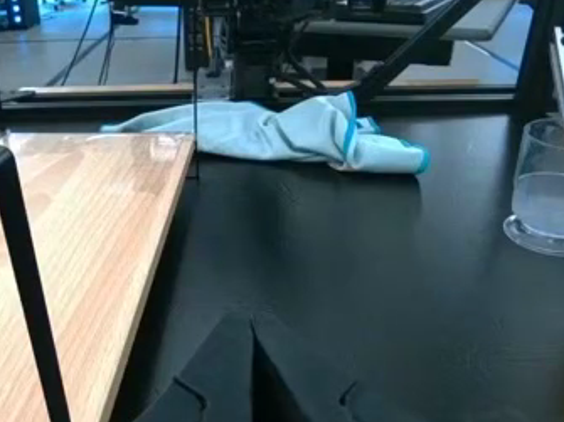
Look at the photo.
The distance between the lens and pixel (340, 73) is 107.4 cm.
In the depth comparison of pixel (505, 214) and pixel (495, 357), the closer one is pixel (495, 357).
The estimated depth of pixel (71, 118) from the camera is 73.4 cm.
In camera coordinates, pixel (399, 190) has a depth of 54.2 cm.
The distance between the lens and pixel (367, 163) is 57.0 cm.
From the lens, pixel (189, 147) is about 51.8 cm away.
